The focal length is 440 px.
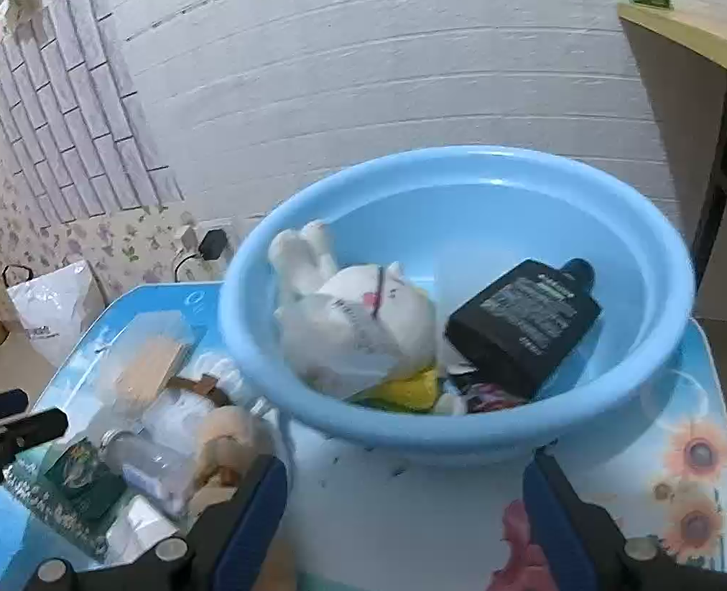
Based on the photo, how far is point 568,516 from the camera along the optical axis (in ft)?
0.248

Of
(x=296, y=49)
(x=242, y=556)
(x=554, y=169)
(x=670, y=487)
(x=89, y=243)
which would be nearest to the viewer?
(x=242, y=556)

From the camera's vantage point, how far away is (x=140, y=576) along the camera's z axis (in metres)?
0.061

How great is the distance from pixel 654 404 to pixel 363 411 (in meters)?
0.191

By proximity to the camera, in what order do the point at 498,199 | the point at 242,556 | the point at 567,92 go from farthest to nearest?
the point at 567,92, the point at 498,199, the point at 242,556

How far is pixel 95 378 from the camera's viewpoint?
36.1cm

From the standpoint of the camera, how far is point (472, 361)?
0.222 metres

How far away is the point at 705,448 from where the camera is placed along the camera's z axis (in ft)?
0.612

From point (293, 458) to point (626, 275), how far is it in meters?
0.229

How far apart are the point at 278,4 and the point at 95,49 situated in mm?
441

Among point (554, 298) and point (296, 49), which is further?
point (296, 49)

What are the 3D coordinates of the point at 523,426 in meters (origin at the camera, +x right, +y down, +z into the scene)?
(0.052, 0.042, 0.132)

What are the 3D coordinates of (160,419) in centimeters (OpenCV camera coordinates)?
(-13.7, 7.8, 26.4)

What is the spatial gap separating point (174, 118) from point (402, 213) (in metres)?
0.706

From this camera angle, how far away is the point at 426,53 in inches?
24.66

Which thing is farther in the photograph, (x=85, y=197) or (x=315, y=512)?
(x=85, y=197)

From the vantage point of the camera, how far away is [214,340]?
358 mm

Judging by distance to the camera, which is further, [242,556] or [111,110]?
[111,110]

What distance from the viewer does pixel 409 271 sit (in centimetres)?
34.1

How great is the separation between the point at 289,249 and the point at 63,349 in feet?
4.394

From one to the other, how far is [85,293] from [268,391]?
1.310 m

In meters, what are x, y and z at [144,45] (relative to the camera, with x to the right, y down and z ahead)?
(-0.443, -0.505, 0.696)

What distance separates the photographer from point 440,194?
12.91 inches
